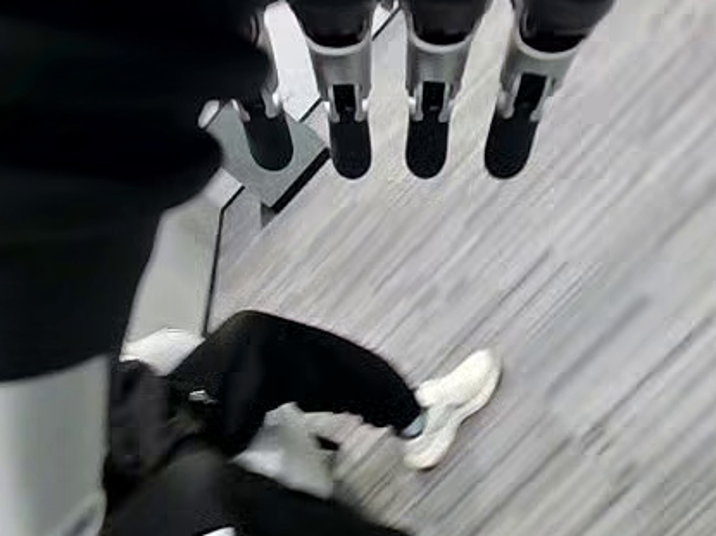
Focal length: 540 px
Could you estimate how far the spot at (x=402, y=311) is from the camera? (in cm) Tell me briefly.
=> Close to 124.6 cm.
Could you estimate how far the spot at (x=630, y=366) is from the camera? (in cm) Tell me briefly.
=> Close to 84.5 cm.
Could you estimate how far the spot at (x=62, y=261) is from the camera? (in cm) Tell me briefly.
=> Close to 6.3 cm.
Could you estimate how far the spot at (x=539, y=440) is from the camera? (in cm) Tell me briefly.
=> Close to 87.3 cm.
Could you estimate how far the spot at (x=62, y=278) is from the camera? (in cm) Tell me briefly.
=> Close to 6.5 cm.
